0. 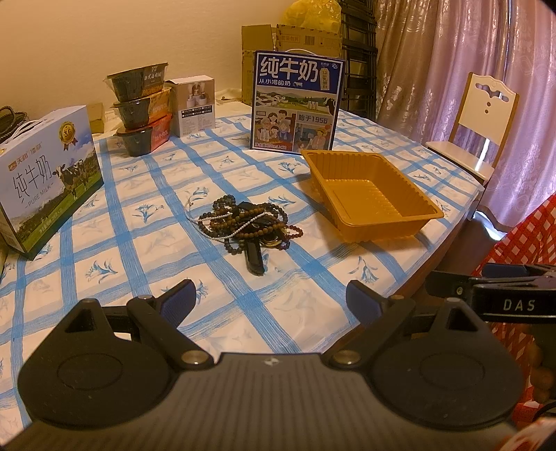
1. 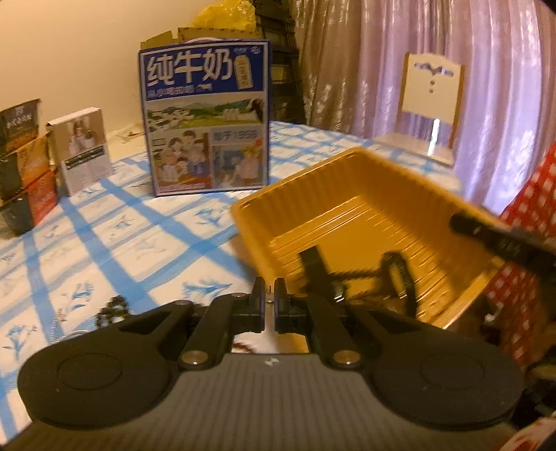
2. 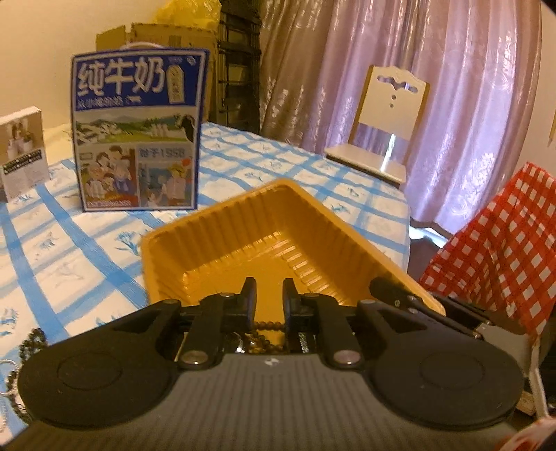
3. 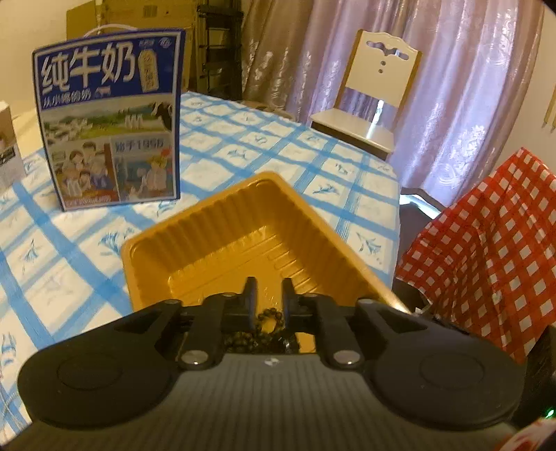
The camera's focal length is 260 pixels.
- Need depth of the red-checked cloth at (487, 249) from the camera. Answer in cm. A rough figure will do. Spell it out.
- forty-nine centimetres
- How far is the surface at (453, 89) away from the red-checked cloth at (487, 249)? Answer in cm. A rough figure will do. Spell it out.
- one hundred seven centimetres
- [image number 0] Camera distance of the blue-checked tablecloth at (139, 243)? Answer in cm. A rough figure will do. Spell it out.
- thirty-eight centimetres
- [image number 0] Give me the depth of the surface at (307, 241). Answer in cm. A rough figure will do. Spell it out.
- forty-one centimetres
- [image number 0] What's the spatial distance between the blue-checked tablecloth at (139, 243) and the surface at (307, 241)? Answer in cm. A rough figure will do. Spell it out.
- twenty-seven centimetres
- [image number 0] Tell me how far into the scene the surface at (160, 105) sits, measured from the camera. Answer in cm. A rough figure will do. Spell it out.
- sixty-four centimetres
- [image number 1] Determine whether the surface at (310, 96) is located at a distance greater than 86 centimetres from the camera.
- yes
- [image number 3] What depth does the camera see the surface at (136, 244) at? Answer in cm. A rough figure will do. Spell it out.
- twenty-six centimetres
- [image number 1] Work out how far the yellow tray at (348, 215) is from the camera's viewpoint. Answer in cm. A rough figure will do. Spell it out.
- thirty-four centimetres
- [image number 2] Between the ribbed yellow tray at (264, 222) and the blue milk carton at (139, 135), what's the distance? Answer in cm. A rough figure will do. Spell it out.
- twenty-four centimetres
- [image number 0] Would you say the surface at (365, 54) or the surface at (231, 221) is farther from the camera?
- the surface at (365, 54)
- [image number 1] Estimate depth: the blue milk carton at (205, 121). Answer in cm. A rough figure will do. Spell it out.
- forty centimetres
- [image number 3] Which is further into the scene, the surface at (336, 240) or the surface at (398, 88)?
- the surface at (398, 88)
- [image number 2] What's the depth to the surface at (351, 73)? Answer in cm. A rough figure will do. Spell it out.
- one hundred thirty-one centimetres
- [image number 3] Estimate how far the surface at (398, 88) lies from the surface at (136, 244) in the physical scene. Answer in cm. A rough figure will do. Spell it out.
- one hundred thirty-eight centimetres
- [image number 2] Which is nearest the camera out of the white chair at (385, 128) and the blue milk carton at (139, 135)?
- the blue milk carton
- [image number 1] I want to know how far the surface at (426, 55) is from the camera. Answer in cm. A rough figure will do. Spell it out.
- one hundred three centimetres
